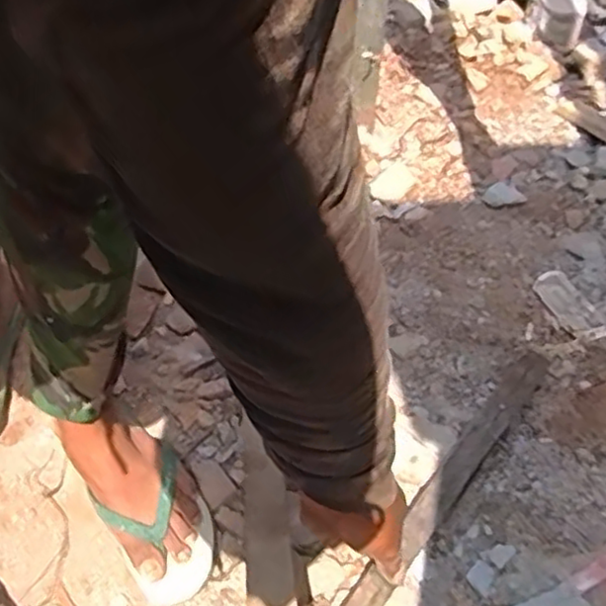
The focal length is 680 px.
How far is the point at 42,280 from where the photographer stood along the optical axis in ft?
2.006

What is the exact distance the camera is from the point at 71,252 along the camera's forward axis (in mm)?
579

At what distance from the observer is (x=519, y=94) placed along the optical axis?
51.88 inches

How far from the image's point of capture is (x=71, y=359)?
0.688 meters

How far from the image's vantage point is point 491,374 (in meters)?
0.934

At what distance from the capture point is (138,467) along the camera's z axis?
778mm

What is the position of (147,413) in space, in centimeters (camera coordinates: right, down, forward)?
(-20.7, 14.7, 88.2)

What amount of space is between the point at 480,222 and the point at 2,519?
0.819 m

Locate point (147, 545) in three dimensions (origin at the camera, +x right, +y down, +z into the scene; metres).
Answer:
(-0.174, 0.271, 0.738)

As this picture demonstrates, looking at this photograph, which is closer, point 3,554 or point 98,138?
point 98,138

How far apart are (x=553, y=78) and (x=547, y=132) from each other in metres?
0.165

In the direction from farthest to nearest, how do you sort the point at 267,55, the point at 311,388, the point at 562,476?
the point at 562,476 → the point at 311,388 → the point at 267,55

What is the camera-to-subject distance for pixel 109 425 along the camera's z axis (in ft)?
2.550

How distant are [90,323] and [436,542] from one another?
18.13 inches

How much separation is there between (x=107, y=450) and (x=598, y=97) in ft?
3.538

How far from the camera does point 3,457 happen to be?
83.5cm

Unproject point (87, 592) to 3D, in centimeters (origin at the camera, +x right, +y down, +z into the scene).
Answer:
(-24.6, 33.1, 74.4)

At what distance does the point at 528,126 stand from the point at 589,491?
68.6 centimetres

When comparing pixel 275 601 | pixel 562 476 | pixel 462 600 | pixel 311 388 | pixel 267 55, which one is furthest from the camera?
pixel 562 476

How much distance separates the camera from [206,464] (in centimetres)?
83.4

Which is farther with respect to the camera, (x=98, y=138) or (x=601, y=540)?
(x=601, y=540)

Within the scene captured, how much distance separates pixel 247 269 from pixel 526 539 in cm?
63.2
